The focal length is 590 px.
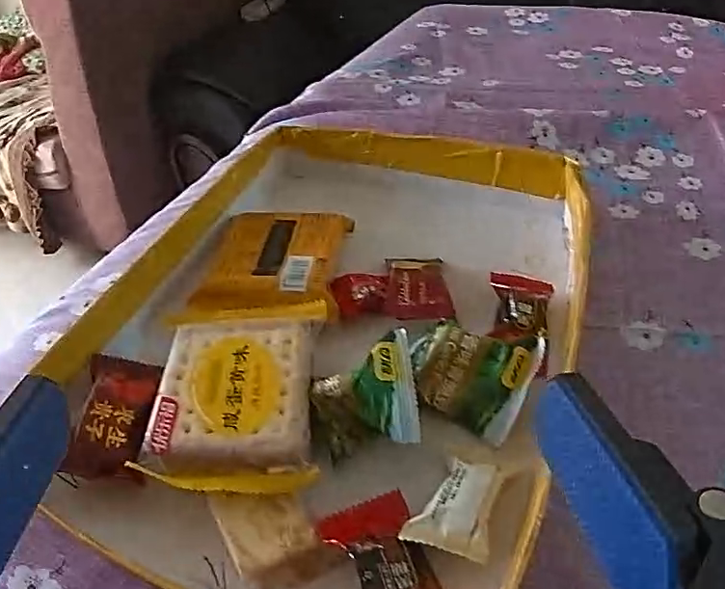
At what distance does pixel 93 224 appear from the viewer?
155.2 centimetres

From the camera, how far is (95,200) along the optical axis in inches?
58.39

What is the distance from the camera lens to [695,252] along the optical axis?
34.8 centimetres

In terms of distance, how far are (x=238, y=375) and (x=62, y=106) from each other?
4.419ft

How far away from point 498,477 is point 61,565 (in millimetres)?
188

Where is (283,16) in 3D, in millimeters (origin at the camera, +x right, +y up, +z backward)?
(-215, 785, -1549)

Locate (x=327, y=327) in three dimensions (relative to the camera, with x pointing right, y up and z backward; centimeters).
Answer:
(-1.9, -1.8, -32.5)

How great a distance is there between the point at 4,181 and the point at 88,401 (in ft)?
5.41

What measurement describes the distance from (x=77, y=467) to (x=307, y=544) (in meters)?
0.11

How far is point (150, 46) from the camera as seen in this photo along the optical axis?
1340 mm

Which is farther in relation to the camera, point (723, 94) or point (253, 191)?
point (723, 94)

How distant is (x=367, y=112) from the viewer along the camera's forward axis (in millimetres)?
482

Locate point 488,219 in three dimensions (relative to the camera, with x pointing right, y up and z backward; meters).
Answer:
(0.084, 0.048, -0.388)

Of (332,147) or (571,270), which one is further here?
(332,147)

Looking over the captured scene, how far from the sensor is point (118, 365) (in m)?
0.28

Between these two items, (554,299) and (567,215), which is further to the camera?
(567,215)

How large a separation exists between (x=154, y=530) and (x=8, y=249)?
1.87 metres

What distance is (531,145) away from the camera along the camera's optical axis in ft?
1.47

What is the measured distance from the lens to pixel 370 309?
12.81 inches

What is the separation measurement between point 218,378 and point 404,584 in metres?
0.12

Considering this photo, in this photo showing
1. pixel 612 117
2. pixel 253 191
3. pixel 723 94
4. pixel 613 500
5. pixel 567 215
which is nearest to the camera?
pixel 613 500

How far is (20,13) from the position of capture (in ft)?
7.26

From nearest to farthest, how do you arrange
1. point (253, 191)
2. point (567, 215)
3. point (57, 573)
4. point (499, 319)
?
1. point (57, 573)
2. point (499, 319)
3. point (567, 215)
4. point (253, 191)
